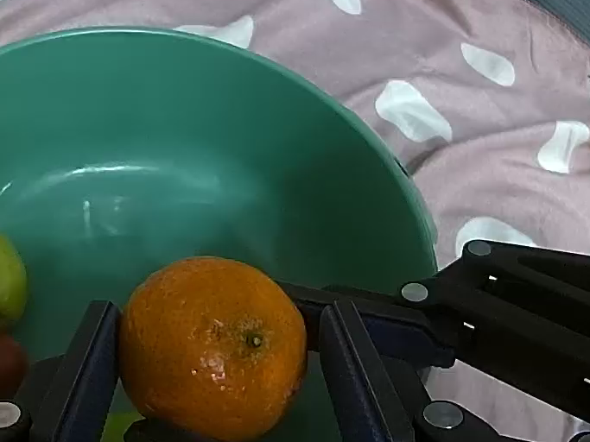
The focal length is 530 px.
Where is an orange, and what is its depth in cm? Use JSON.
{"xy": [213, 349], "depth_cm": 10.0}
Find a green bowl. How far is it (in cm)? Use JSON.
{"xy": [91, 71], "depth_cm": 23.3}
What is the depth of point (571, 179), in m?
0.389
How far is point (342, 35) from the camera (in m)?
0.448
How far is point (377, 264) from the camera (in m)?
0.209
